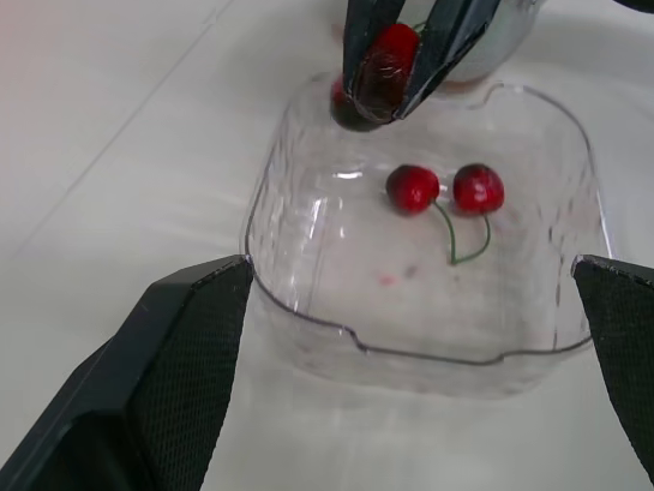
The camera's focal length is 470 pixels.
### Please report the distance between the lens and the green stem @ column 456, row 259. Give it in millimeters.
Approx. 274 millimeters

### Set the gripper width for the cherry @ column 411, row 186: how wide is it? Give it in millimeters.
Approx. 29 millimeters

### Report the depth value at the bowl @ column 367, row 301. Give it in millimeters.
Approx. 254 millimeters

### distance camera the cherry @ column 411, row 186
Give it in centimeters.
Approx. 27.6 centimeters

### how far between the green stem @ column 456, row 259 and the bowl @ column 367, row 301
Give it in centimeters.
Approx. 5.9 centimeters

